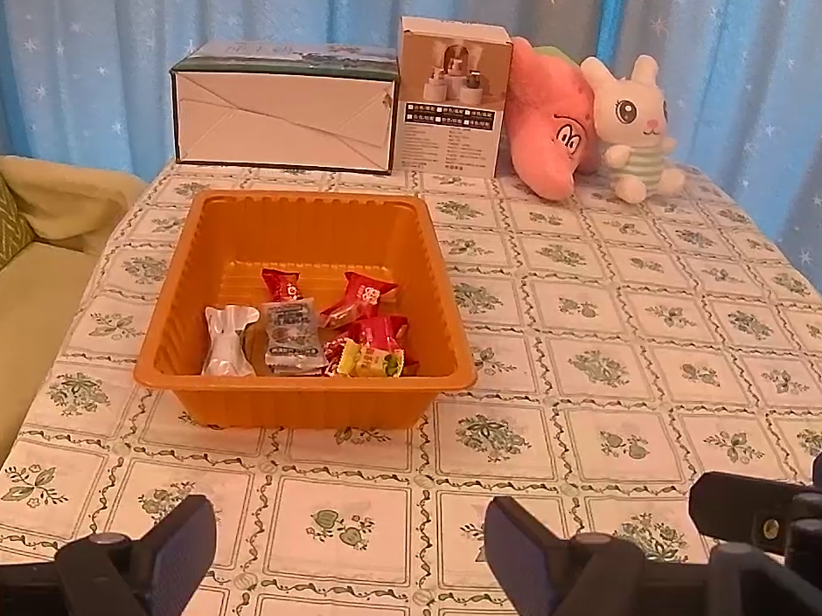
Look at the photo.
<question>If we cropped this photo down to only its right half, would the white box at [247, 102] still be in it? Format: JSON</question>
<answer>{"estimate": "no"}</answer>
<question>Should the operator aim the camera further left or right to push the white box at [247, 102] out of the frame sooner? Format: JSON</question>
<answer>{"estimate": "right"}</answer>
